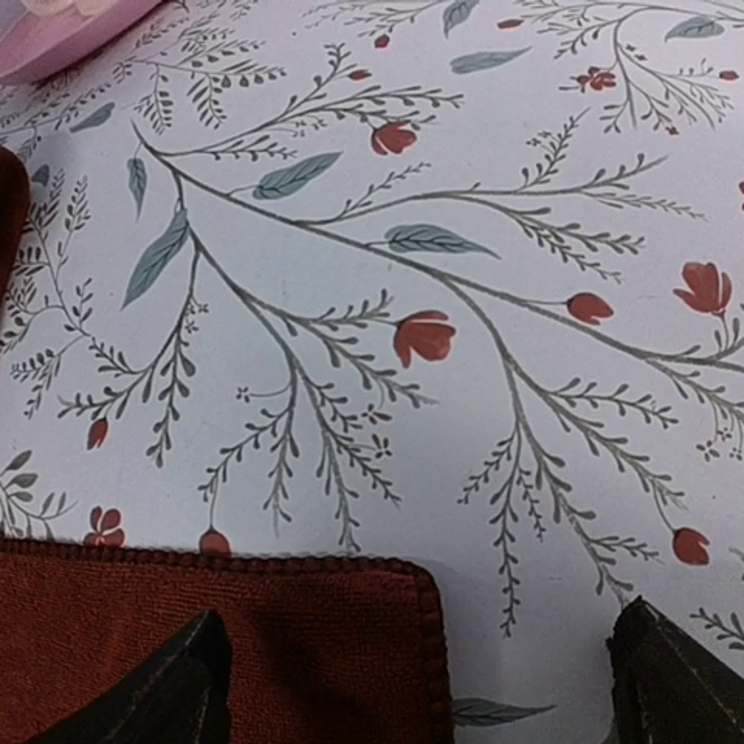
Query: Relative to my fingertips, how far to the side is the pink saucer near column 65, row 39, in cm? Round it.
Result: left 20 centimeters
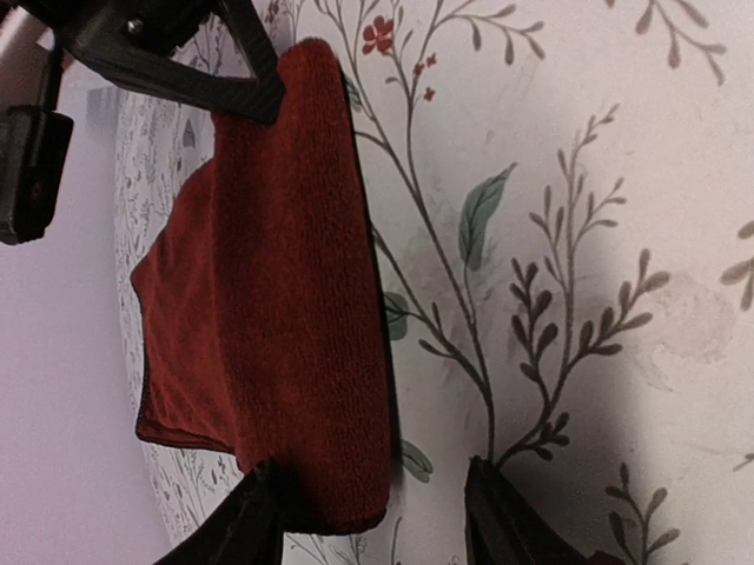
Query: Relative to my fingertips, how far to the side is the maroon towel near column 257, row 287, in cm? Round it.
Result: left 4 centimeters
